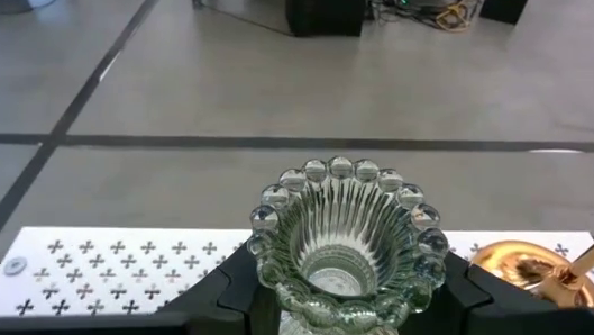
How far off is the surface at x=442, y=138 from whoever took this picture? Measure in m. A rough figure will do. Return JSON.
Answer: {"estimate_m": 1.7}
Ranking the surface at x=112, y=193 and the surface at x=165, y=277 by distance from the camera, which comes out farther? Return JSON.
Answer: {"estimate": "surface at x=112, y=193"}
What is the distance between the camera and the surface at x=197, y=17? Measure in m. A rough figure will do. Return JSON.
Answer: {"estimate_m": 2.5}
What's the depth to the surface at x=352, y=199? Measure in m. A rough figure will do. Return JSON.
Answer: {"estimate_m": 0.1}
